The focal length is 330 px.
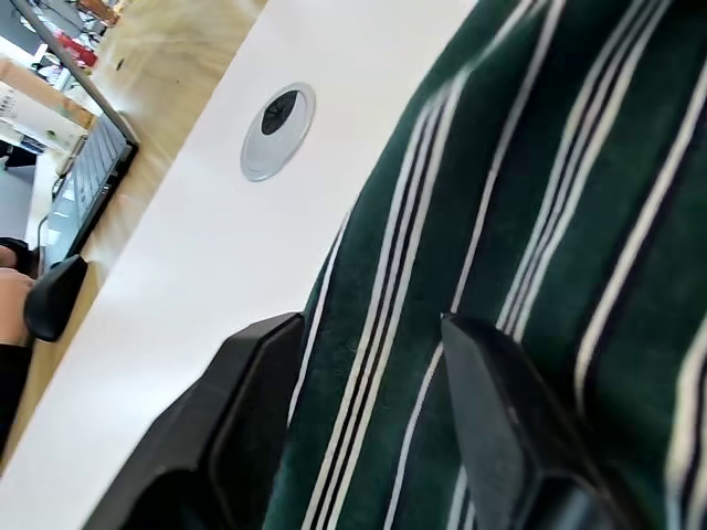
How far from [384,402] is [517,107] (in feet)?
0.312

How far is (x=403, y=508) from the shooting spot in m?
0.096

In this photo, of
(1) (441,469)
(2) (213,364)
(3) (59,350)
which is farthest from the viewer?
(3) (59,350)

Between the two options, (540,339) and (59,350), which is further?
(59,350)

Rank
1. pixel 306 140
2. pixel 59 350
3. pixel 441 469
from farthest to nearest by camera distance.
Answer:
1. pixel 59 350
2. pixel 306 140
3. pixel 441 469

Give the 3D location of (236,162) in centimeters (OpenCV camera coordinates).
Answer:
(-8.4, -8.4, 22.7)

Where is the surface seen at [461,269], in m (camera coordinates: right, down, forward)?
(0.031, -0.005, 0.104)

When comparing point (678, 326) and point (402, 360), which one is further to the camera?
point (402, 360)

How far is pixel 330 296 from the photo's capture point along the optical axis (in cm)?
11.8

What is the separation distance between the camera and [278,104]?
21.5cm

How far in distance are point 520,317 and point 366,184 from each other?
0.065 metres

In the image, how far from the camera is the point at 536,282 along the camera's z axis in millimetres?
90

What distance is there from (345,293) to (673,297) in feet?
0.280

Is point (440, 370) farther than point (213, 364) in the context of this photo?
Yes

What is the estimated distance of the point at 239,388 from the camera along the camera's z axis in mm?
62

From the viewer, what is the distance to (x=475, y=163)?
3.98 inches

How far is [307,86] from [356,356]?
173 millimetres

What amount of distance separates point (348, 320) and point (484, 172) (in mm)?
64

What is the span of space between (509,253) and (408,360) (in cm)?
4.3

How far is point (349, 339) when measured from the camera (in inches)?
4.48

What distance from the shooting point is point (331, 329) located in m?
0.117

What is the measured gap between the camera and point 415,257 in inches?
4.28

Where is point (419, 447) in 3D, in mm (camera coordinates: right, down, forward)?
(17, 47, 97)
